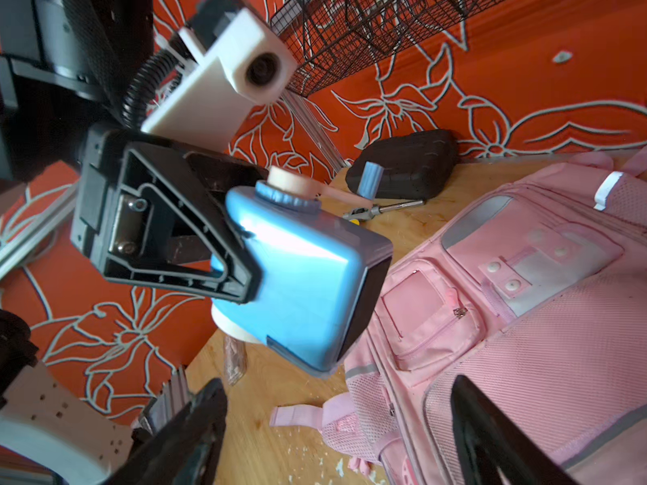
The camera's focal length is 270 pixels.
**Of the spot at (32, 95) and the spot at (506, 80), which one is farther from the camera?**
the spot at (506, 80)

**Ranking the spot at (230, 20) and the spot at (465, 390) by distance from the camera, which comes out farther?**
the spot at (230, 20)

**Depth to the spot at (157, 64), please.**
15 cm

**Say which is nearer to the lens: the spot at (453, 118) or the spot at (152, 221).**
the spot at (152, 221)

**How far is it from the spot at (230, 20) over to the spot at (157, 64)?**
5 cm

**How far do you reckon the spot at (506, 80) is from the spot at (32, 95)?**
55 cm

